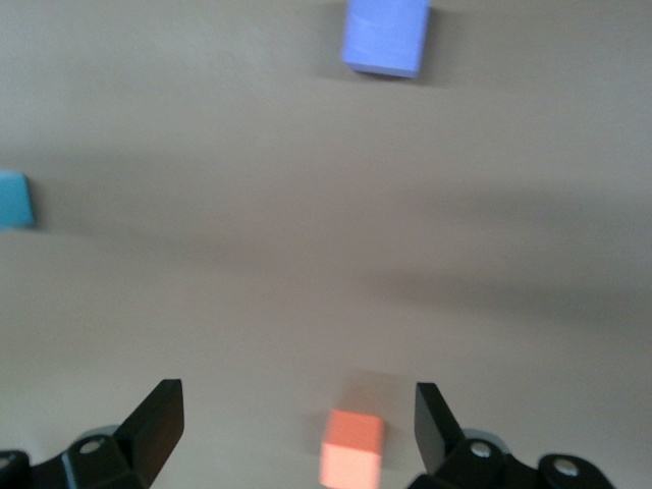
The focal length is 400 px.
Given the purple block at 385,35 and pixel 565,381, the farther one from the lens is pixel 565,381.
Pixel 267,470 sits 54.9 cm from the camera.
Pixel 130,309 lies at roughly 50.1 cm from the camera.
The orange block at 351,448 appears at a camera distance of 44.2 cm.
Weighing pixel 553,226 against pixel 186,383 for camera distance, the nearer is pixel 553,226.
